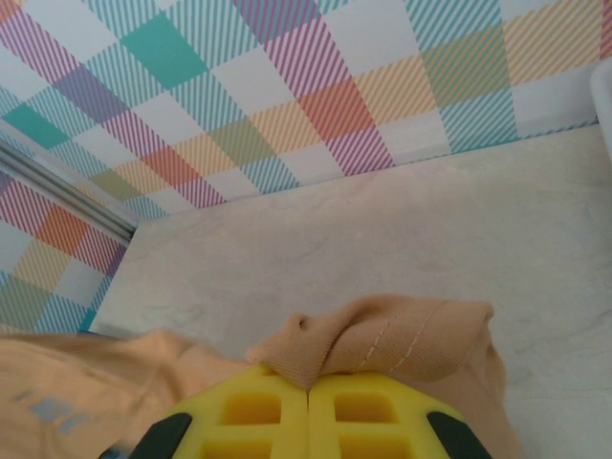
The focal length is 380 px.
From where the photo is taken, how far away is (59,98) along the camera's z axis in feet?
1.987

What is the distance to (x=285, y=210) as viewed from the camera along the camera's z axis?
2.187 feet

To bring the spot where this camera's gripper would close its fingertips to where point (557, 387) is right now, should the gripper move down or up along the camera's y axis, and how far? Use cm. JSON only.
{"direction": "down", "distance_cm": 11.0}

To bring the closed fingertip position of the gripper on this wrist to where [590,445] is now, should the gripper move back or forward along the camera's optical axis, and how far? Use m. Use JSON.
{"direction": "forward", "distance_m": 0.221}

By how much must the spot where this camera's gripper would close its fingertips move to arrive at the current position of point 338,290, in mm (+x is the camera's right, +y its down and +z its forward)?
(50, 47, 428)

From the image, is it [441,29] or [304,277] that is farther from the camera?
[304,277]

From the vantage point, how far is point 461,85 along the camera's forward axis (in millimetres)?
470

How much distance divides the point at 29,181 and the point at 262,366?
0.898 m

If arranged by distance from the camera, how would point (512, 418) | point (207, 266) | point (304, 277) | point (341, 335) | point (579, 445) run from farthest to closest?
point (207, 266)
point (304, 277)
point (512, 418)
point (579, 445)
point (341, 335)

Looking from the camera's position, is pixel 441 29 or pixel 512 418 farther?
pixel 441 29

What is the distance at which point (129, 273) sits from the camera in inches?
32.02

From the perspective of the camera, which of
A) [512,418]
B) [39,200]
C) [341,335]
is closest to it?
[341,335]

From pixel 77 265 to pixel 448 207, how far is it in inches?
31.02

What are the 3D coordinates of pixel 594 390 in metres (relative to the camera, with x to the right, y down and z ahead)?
(0.260, 0.142, 0.330)

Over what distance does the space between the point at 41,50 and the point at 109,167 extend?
9.96 inches

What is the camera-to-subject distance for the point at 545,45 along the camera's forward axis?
413 mm

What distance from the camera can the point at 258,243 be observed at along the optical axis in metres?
0.656

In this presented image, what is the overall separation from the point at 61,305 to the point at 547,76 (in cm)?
94.7

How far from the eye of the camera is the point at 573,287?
381 mm

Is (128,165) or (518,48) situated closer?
(518,48)

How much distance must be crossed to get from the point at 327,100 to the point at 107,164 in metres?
0.473

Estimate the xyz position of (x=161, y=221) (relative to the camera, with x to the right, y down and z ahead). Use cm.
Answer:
(-32.4, -2.2, 86.4)

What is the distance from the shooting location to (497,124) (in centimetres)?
50.8

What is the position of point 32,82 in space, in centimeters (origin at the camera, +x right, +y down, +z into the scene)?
(-42.5, -23.4, 58.7)

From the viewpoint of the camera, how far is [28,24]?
1.635ft

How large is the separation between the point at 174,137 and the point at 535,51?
20.88 inches

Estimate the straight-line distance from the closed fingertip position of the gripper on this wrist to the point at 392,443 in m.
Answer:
0.037
